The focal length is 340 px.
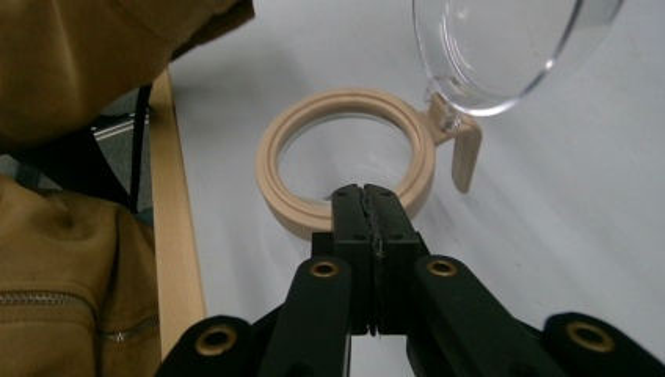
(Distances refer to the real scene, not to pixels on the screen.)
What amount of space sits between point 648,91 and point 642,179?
85mm

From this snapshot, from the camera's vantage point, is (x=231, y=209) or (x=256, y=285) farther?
(x=231, y=209)

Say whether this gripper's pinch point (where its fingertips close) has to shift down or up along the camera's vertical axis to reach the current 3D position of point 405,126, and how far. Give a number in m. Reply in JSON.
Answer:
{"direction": "up", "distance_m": 0.036}

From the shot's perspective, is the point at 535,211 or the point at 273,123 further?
the point at 535,211

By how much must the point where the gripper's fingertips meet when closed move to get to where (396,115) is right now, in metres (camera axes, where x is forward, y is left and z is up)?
(0.044, -0.021, 0.042)

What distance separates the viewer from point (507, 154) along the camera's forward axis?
246 millimetres

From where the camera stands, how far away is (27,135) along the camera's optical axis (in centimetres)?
27.3

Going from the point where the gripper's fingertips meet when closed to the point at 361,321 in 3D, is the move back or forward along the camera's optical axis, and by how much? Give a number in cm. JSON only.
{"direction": "back", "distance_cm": 3.4}

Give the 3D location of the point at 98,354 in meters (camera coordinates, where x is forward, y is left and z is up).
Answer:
(0.218, 0.151, -0.106)

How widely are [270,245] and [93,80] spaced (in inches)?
7.06

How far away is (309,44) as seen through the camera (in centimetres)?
34.4

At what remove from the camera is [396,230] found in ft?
0.27

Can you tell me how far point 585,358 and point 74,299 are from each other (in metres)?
0.23

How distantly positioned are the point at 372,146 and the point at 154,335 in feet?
0.67

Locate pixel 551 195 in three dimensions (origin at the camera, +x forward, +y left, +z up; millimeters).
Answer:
(224, -146, -4)

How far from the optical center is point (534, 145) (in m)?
0.25

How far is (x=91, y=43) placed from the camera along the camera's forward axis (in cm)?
22.9

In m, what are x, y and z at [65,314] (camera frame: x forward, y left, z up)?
(0.183, 0.144, -0.068)

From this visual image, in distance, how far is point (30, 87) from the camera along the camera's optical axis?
0.791ft

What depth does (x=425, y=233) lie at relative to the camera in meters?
0.22

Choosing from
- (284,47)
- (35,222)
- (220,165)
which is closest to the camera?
(35,222)

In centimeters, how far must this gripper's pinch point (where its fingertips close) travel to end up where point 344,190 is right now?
0.9

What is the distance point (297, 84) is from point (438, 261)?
0.28 meters

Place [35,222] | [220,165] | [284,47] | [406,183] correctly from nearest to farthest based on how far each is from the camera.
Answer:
[406,183], [35,222], [220,165], [284,47]

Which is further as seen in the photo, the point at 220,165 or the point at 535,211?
the point at 220,165

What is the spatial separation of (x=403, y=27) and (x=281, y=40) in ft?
0.41

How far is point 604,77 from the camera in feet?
0.89
